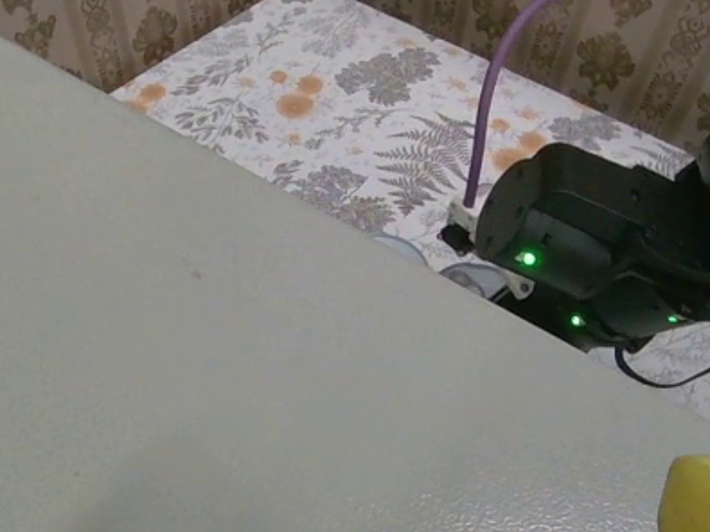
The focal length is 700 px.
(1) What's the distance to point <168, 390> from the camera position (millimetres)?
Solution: About 158mm
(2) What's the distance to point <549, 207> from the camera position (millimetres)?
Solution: About 330mm
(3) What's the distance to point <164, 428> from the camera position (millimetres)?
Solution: About 152mm
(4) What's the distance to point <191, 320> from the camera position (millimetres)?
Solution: About 170mm
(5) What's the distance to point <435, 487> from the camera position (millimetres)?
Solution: About 149mm
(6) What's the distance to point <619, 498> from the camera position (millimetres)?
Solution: About 150mm
